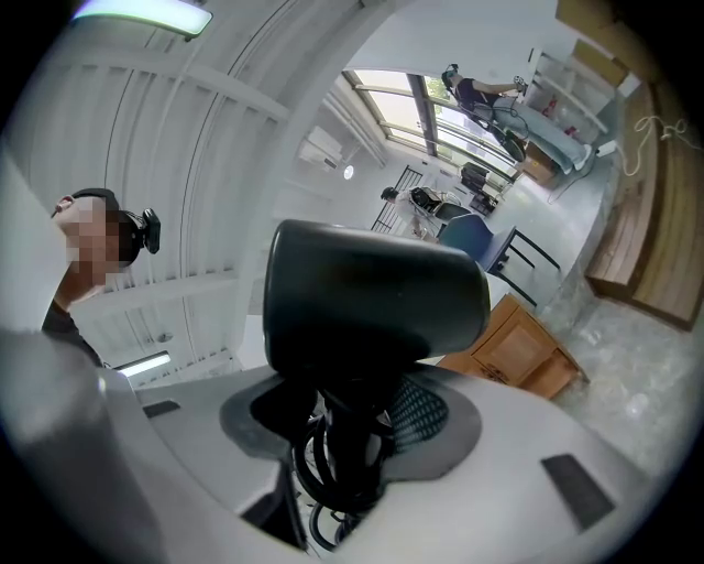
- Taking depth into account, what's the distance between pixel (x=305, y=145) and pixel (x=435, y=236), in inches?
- Approximately 176.2 in
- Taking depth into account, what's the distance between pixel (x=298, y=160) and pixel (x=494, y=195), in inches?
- Approximately 236.3 in
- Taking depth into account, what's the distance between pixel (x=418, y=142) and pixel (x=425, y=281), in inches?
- Approximately 249.2 in
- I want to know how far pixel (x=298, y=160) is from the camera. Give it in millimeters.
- Approximately 4198 mm
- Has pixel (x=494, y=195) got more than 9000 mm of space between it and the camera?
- No
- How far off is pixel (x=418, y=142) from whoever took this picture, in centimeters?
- Approximately 422.8 cm
